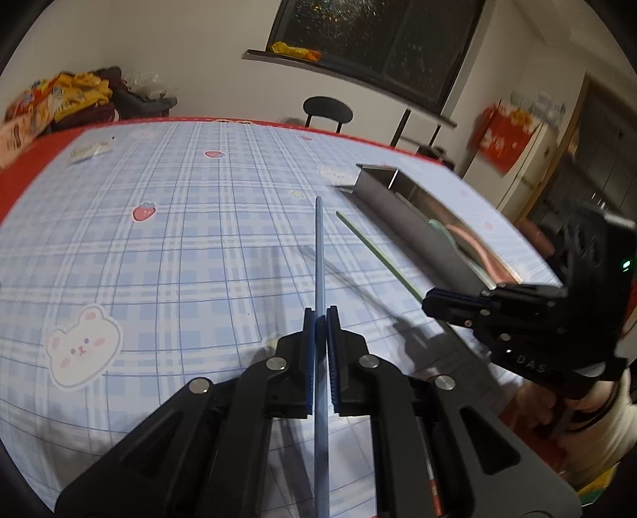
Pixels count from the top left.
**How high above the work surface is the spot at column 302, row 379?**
6.4 centimeters

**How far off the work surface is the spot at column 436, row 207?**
3.1 centimeters

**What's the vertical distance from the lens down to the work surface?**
14.3 centimeters

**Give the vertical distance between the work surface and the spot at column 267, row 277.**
0.0 centimeters

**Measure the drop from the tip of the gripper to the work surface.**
3.3 centimeters

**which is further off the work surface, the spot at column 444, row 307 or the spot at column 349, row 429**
The spot at column 444, row 307

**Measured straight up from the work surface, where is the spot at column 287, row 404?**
6.5 centimeters

